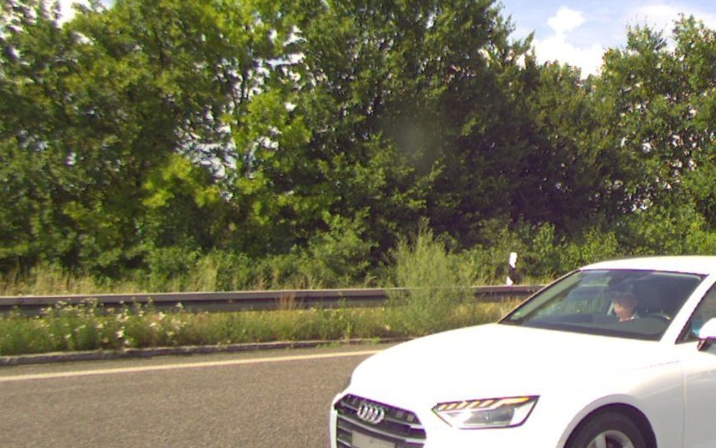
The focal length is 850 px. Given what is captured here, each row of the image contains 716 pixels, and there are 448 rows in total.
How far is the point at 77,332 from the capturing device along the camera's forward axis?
12.0m

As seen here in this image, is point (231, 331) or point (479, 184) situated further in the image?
point (479, 184)

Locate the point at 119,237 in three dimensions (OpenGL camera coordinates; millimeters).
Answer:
(-4379, -247, -17023)

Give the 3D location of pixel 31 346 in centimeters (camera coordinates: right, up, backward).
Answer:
(-407, -151, -1167)

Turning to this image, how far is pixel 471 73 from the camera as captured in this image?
18.8 meters

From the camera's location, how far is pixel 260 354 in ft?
38.5

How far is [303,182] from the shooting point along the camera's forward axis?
1830 centimetres

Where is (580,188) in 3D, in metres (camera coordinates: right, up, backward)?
(6.09, 0.94, -22.66)

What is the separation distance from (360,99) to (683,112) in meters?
16.5

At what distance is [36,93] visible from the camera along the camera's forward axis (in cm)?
1683

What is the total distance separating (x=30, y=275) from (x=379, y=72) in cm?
771

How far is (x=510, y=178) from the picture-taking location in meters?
21.5

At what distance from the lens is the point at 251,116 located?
17.2m

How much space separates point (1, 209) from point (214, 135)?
17.8 ft

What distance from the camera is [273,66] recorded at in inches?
796

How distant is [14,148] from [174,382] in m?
9.16

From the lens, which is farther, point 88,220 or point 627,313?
point 88,220

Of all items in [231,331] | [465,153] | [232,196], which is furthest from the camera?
[465,153]

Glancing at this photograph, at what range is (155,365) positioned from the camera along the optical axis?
1079 centimetres

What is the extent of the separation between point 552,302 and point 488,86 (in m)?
15.1

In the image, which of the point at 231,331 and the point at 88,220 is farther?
the point at 88,220

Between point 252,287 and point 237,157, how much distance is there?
288cm

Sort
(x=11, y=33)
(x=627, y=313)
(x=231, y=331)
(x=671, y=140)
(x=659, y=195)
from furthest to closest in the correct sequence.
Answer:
(x=671, y=140)
(x=659, y=195)
(x=11, y=33)
(x=231, y=331)
(x=627, y=313)
